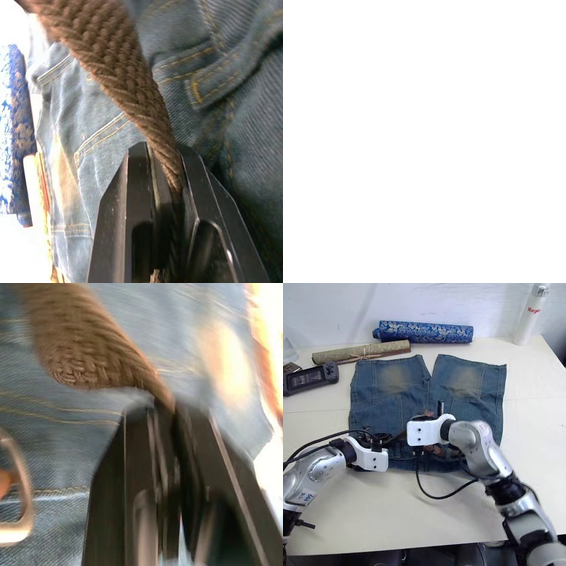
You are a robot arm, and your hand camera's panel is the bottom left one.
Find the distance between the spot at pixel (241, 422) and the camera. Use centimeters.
~35.3 cm
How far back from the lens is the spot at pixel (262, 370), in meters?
~0.464 m
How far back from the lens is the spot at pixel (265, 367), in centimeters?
~46.8 cm
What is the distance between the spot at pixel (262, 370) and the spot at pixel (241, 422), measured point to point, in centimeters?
~15.8 cm
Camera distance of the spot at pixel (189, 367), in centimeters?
~26.3 cm
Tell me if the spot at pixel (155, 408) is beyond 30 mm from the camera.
yes
